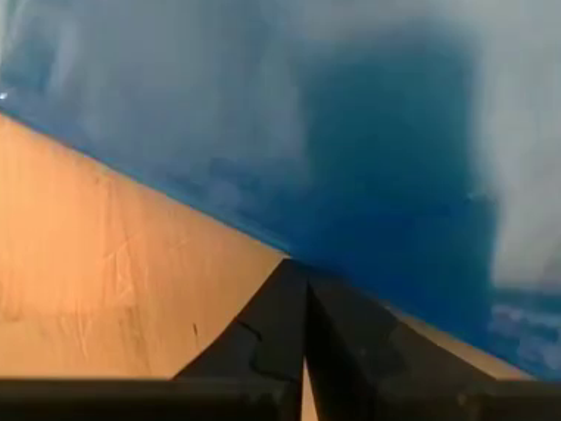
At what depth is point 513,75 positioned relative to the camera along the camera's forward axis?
100 mm

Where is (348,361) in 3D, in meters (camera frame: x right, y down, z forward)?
(0.010, 0.022, 0.069)

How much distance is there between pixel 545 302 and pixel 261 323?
0.07 meters

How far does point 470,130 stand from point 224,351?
70mm

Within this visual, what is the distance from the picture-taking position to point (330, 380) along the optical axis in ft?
0.26

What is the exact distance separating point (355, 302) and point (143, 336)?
55mm

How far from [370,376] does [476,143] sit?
2.39 inches

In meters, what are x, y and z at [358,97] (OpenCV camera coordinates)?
(0.016, -0.024, 0.103)

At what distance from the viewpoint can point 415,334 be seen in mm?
73

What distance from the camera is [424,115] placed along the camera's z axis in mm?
102

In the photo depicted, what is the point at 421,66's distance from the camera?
101 millimetres

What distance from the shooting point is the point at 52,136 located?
110mm

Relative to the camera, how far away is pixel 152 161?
0.354 feet

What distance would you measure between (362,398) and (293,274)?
35 millimetres

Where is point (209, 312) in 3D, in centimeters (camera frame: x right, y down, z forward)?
(-1.6, 2.3, 11.0)

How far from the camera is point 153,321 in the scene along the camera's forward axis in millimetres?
111

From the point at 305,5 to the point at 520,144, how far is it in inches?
2.11

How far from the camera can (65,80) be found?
0.355 ft
